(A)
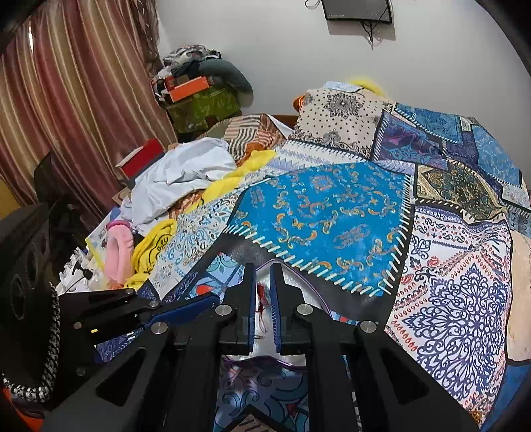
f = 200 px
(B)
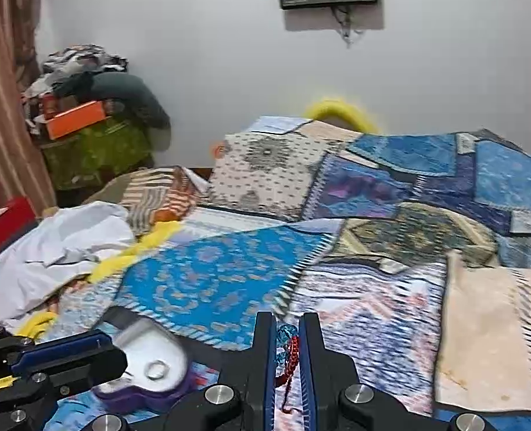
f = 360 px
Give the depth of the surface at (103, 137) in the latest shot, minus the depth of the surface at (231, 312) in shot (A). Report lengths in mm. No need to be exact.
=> 1493 millimeters
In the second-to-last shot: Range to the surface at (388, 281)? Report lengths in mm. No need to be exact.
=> 174 millimeters
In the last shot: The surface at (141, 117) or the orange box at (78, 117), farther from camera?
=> the surface at (141, 117)
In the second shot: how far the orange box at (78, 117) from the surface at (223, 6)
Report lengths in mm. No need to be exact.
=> 821 millimeters
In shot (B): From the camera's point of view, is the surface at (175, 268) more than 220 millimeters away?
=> yes
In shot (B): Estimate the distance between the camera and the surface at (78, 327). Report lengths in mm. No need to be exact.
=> 411 millimeters
